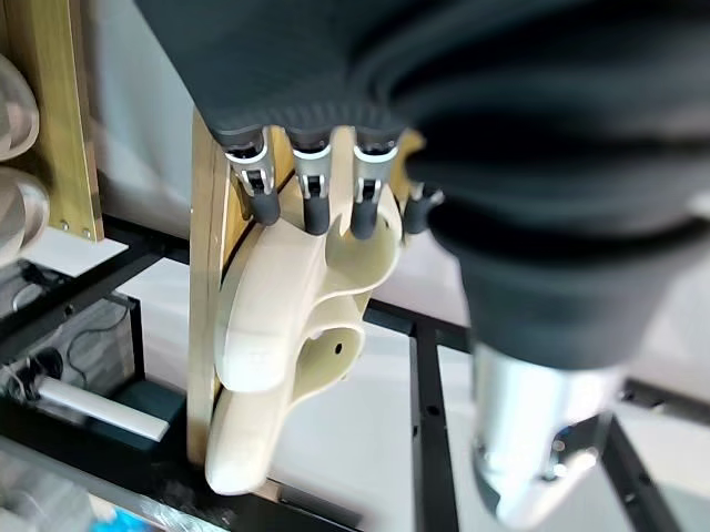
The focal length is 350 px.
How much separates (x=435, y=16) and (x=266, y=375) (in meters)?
0.144

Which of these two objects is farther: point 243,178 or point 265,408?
point 265,408

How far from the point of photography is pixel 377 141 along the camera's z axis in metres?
0.098

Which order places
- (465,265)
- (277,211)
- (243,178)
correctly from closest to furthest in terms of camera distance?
(465,265) → (243,178) → (277,211)

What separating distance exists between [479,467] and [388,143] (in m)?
0.094

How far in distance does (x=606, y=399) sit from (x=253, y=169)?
0.390ft

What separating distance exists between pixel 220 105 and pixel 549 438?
0.095 meters

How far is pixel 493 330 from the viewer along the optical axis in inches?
2.81

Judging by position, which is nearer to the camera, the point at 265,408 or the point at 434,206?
the point at 434,206

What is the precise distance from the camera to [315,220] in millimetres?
151

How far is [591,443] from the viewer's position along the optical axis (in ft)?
0.302

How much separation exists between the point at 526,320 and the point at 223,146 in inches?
3.72

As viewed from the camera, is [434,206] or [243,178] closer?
[434,206]

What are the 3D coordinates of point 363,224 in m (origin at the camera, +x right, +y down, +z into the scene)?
(0.000, -0.028, 0.154)

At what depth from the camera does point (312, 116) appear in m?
0.068

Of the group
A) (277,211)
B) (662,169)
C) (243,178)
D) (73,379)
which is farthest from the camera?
(73,379)

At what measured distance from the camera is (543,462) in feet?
0.263

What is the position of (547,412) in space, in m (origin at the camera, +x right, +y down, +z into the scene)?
(0.037, 0.025, 0.069)

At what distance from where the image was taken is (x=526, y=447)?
0.078 m

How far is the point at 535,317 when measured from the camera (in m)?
0.061

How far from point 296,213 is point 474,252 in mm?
117

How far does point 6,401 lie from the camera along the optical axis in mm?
206

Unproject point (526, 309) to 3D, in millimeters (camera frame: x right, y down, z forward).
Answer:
(29, 4, 62)
